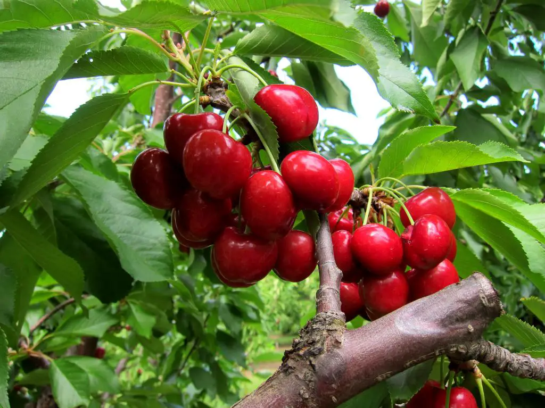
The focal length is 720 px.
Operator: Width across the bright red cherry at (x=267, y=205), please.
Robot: 2.0 centimeters
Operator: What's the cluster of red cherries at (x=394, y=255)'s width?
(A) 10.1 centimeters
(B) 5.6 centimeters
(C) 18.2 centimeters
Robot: B
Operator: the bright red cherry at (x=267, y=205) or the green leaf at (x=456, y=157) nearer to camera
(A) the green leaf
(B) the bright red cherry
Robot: B
